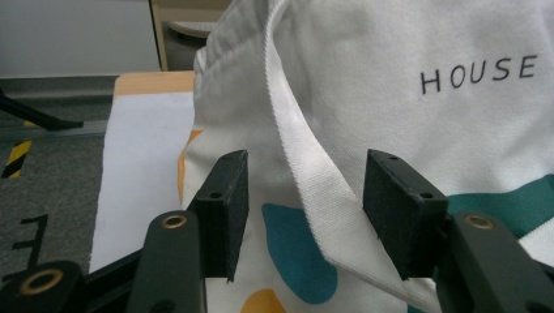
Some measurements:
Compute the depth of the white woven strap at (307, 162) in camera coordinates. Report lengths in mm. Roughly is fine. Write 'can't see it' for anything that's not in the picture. 97
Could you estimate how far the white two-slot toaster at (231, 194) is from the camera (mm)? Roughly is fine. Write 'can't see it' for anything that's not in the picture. can't see it
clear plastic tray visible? no
